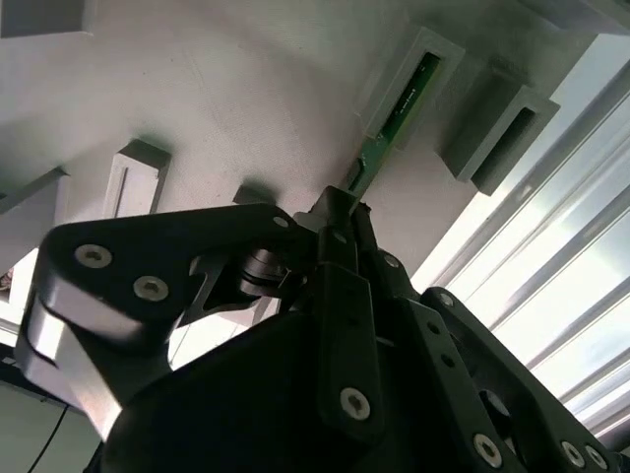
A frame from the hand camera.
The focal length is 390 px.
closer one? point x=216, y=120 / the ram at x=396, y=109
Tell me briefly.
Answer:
It looks like the ram at x=396, y=109 is nearer.
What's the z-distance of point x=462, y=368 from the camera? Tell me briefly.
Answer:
8.3 cm, roughly.
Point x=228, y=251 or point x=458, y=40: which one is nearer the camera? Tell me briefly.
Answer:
I'd say point x=228, y=251.
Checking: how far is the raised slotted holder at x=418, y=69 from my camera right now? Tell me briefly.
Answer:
Roughly 11.9 cm from the viewpoint.
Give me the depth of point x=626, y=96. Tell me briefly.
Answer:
I'd estimate 14.5 cm.
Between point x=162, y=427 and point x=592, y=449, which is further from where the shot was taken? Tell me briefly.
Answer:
The farther one is point x=592, y=449.
